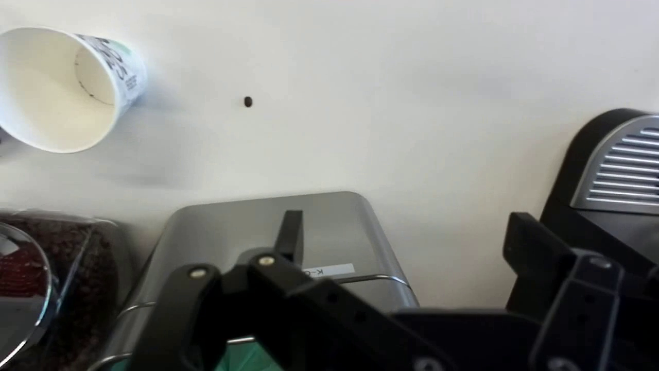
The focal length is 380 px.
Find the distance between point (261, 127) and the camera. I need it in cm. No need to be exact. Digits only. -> 40
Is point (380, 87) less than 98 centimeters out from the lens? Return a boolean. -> True
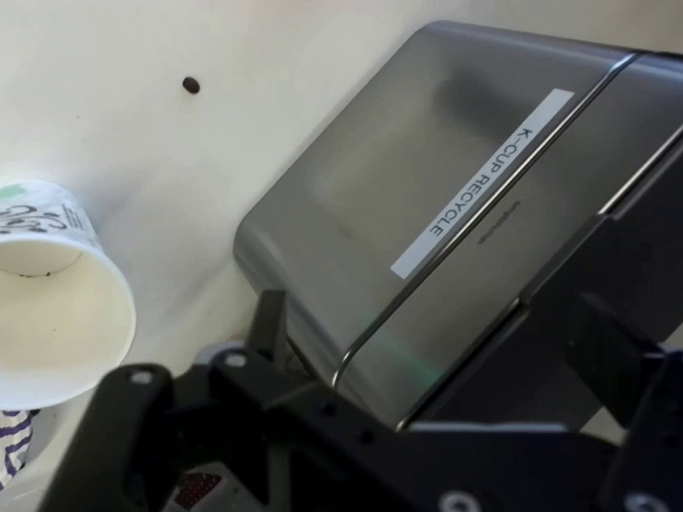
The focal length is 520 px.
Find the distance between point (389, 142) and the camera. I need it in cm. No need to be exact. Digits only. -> 33
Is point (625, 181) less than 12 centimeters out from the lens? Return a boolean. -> False
